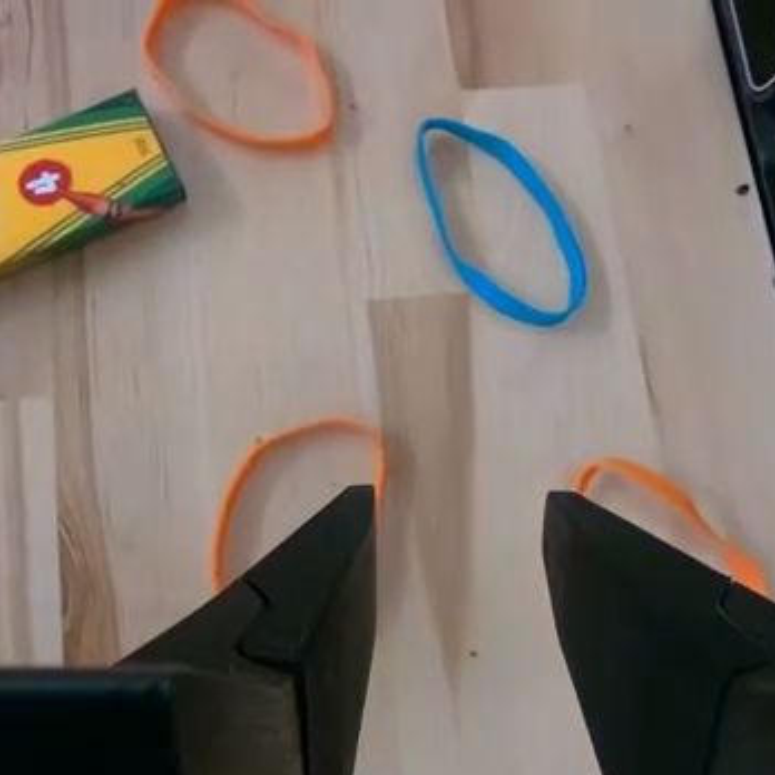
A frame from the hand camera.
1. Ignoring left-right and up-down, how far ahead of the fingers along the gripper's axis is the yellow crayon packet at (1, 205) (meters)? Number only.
0.116
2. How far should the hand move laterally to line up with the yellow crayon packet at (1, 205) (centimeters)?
12.4 to the left
